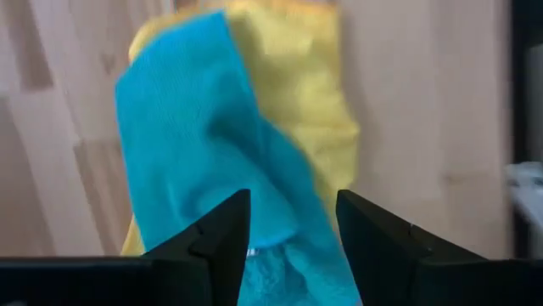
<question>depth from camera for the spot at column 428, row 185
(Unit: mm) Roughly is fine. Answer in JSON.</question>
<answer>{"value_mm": 214}</answer>
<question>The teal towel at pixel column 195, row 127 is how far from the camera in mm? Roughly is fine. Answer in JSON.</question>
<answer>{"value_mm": 152}</answer>
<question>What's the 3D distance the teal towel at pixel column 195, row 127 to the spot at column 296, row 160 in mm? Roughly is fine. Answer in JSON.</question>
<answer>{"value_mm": 62}</answer>
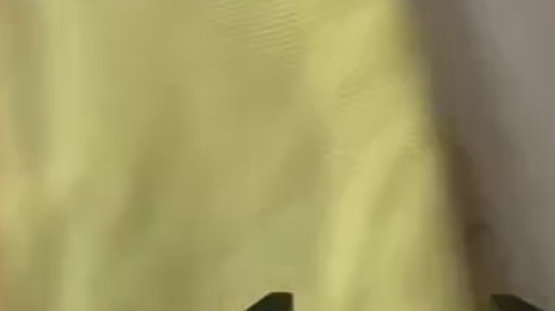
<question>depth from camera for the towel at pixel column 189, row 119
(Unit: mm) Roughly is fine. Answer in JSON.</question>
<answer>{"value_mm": 195}</answer>
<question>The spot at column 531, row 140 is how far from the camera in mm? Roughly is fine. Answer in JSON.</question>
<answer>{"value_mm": 175}</answer>
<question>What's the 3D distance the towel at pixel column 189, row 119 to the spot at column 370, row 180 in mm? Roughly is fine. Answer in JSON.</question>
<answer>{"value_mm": 59}</answer>
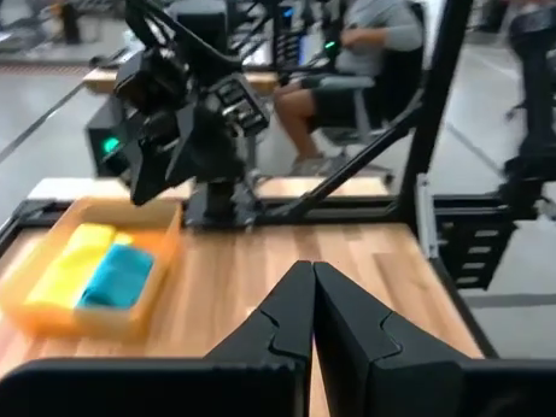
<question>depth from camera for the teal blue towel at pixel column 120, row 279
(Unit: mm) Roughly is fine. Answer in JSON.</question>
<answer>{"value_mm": 539}</answer>
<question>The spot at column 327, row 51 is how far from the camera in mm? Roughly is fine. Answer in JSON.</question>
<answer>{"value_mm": 1994}</answer>
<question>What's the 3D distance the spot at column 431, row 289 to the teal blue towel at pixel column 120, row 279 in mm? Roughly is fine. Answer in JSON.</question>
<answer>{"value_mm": 468}</answer>
